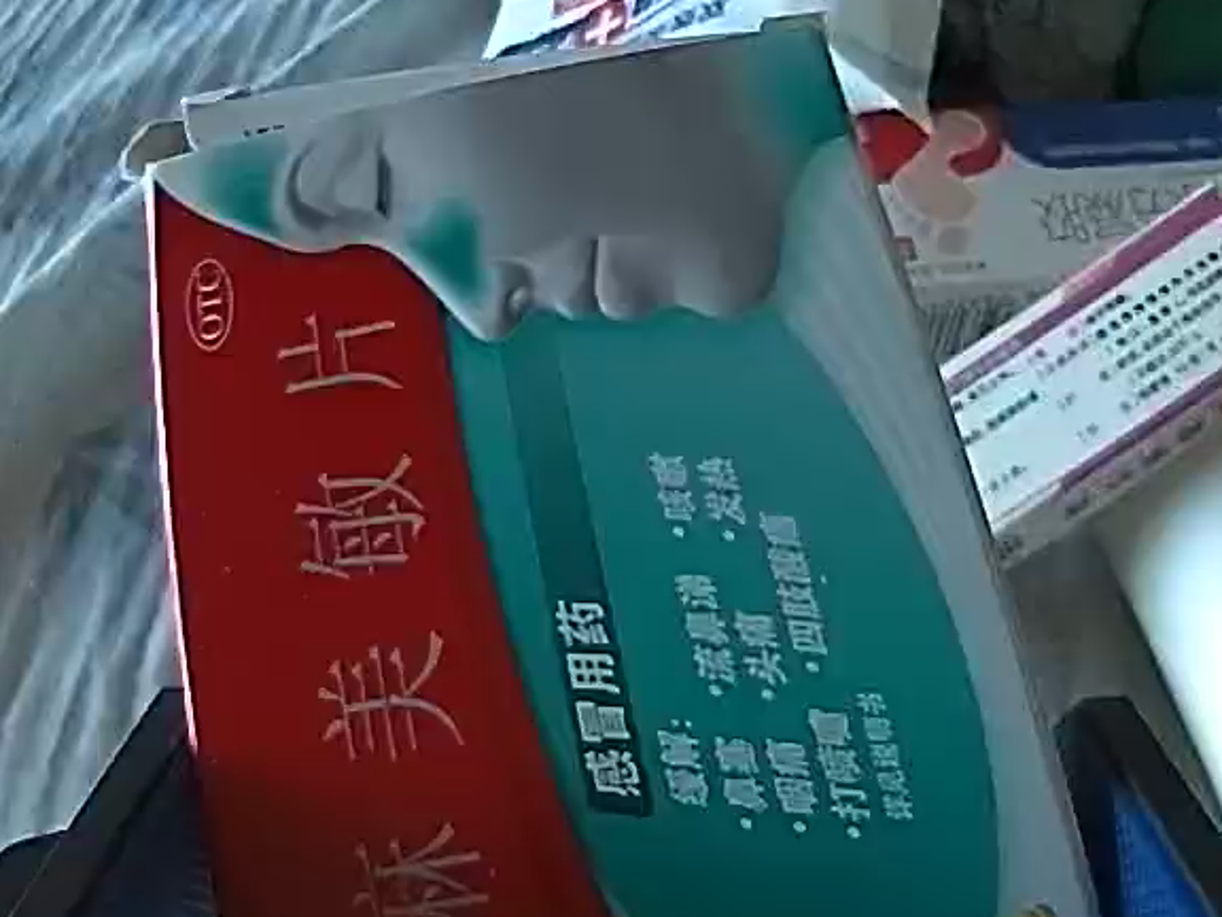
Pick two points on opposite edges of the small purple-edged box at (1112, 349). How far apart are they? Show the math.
Actual size ≈ 3.3 cm
Edges: (1065, 280), (1183, 452)
Size in the image = √((1183 - 1065)² + (452 - 280)²) = 209 px
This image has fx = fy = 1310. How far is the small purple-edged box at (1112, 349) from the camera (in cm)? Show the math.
Depth = focal length · actual size / size in the image = 1310 · 3.3 / 209 = 20.7 cm
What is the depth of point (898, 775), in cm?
10.3
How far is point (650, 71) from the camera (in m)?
0.135
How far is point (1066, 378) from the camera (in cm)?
19.4
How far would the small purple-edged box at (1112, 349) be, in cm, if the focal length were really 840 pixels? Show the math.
Depth = focal length · actual size / size in the image = 840 · 3.3 / 209 = 13.3 cm
